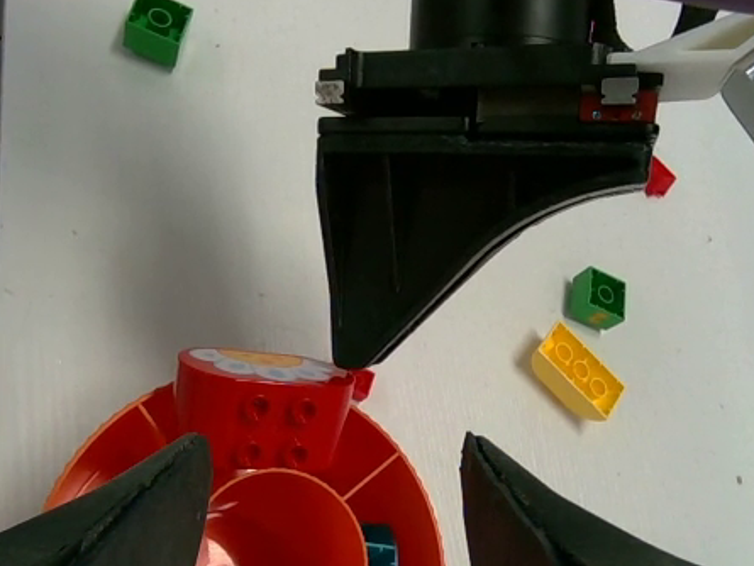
In the camera image, with column numbers increasing leftward, does the green brick at pixel (156, 21) have a smaller or larger column number than the gripper?
=> Larger.
In a left-to-right mirrored copy of this picture, which half holds the green brick at pixel (156, 21): left or right?
=> Right.
If this photo were flipped upside down, would the yellow brick at pixel (571, 371) appear below the green brick at pixel (156, 21)?
=> No.
Measuring distance in pixels from the image's bottom edge, which of the yellow brick at pixel (571, 371) or the green brick at pixel (156, 21) is closer?
=> The yellow brick.
